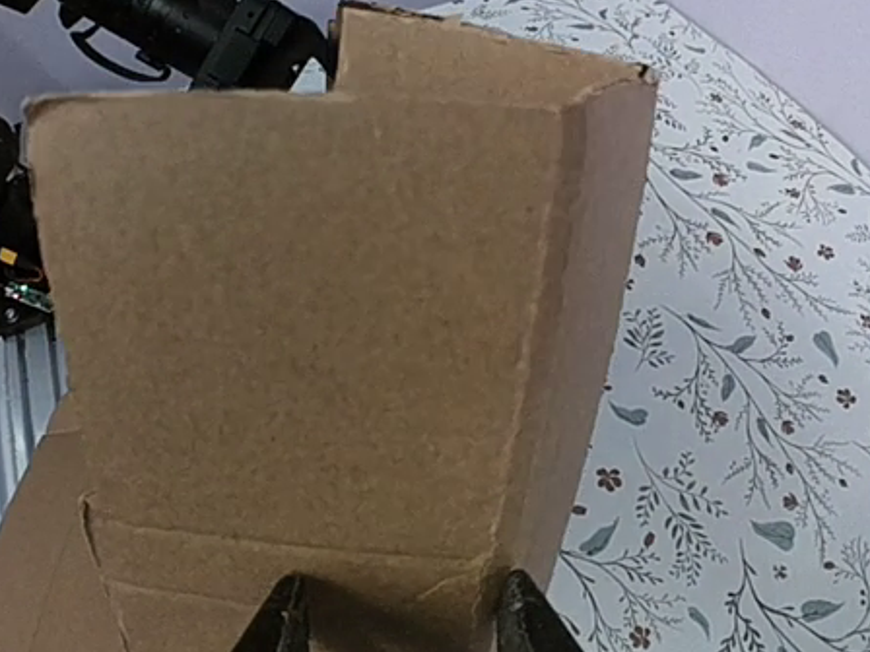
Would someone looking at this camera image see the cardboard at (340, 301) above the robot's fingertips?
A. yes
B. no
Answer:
A
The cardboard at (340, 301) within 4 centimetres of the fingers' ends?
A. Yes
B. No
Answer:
B
